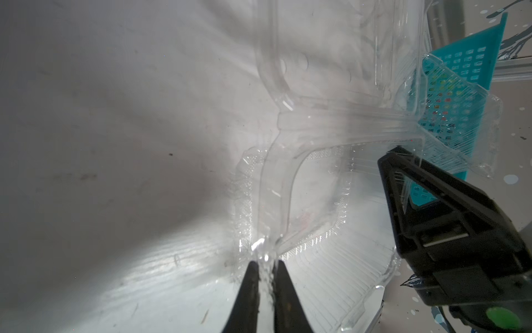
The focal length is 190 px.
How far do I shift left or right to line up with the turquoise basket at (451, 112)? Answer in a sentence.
The left/right gap between the gripper fingers and the turquoise basket measures 32 cm to the right.

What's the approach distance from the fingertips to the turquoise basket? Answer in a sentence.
The along-axis distance from the fingertips to the turquoise basket works out to 26 cm.

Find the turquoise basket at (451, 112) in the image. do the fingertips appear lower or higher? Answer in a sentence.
The fingertips are lower in the image.

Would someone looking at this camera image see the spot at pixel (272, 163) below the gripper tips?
No.

